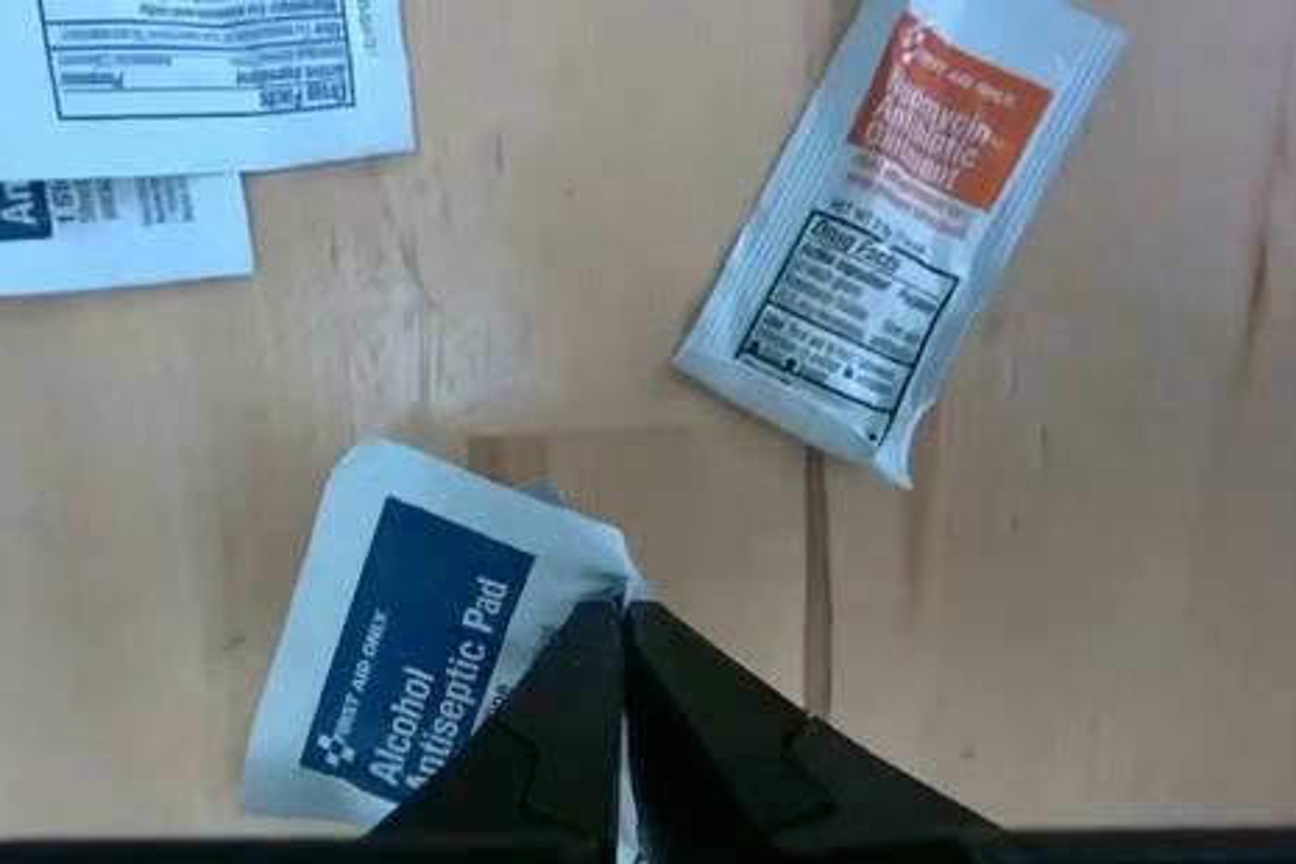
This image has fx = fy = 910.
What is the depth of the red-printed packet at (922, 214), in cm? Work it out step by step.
Actual size ≈ 3.4 cm
Edge pixels: (785, 148), (1011, 257)
Size in the image = sqrt((1011 - 785)^2 + (257 - 148)^2) = 251 px
Depth = focal length * actual size / size in the image = 910 * 3.4 / 251 = 12.3 cm
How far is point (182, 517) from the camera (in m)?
0.13
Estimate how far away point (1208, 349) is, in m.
0.12
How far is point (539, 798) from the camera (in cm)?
6.2
